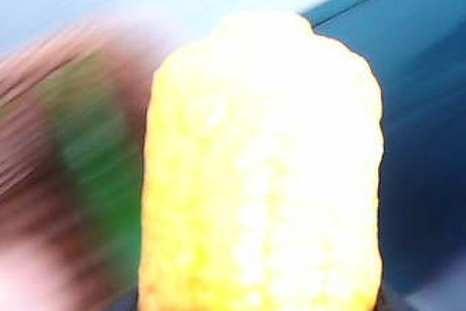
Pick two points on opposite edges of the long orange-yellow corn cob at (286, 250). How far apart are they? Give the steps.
Real size ≈ 3.9 cm
Edge pixels: (142, 247), (379, 253)
Size in pixels = √((379 - 142)² + (253 - 247)²) = 237 px
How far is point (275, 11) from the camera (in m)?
0.386
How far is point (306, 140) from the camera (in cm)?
9.3
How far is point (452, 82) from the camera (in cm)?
37.5
